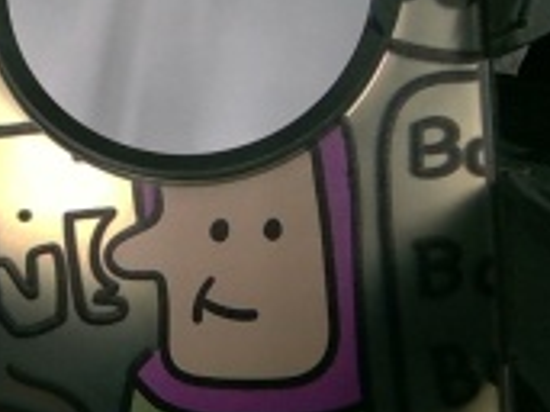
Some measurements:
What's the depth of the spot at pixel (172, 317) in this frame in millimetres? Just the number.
87
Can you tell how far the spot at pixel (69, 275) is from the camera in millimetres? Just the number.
85
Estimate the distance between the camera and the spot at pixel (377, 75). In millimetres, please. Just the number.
89
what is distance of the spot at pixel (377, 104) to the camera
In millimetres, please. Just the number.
89
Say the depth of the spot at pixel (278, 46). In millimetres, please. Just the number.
87
